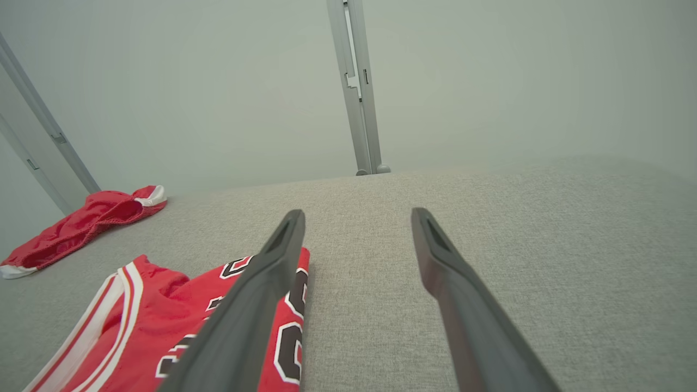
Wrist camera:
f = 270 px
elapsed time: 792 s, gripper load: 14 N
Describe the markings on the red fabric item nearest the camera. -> Black markings outlined in white, plus white stripes
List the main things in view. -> Red and white fabric items, gripper fingers, grey surface, pale panels, metal frame posts
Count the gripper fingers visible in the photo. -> There are two gripper fingers.
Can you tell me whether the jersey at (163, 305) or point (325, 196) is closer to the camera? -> the jersey at (163, 305)
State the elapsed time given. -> The elapsed time is 792 s.
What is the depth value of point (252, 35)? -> 582 mm
